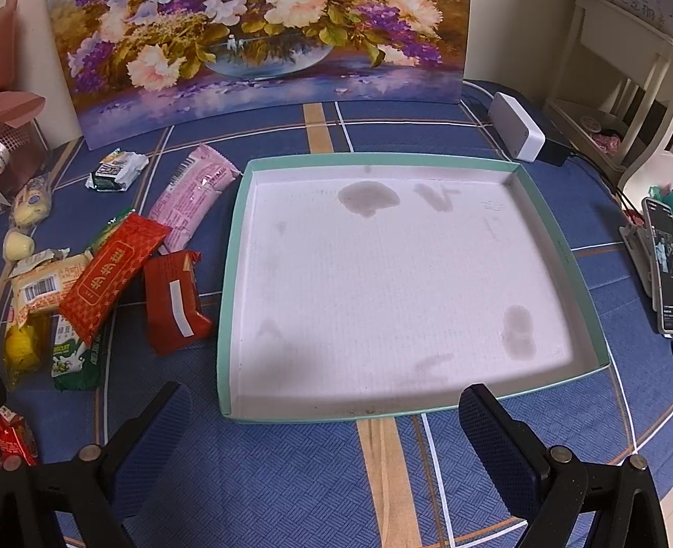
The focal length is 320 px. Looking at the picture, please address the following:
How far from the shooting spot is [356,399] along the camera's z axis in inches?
7.99

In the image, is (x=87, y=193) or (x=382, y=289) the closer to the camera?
(x=382, y=289)

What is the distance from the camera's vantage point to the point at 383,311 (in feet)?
0.778

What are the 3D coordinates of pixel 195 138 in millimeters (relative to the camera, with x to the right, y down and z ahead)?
(-183, -181, 370)

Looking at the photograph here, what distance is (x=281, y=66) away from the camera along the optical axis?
14.34 inches

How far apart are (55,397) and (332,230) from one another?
297 mm

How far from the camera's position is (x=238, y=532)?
0.494 feet

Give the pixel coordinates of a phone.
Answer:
(665, 265)

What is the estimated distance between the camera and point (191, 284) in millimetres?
225

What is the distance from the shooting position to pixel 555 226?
259 millimetres

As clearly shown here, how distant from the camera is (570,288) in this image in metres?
0.237

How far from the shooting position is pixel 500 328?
0.231 m

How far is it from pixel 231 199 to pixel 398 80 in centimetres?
29.5

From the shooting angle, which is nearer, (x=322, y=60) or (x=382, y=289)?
(x=382, y=289)

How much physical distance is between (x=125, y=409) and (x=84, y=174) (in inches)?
14.31

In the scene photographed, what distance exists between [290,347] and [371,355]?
0.188 feet

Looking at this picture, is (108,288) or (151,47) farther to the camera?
(151,47)

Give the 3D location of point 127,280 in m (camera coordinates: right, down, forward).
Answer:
(-0.164, 0.003, 0.215)
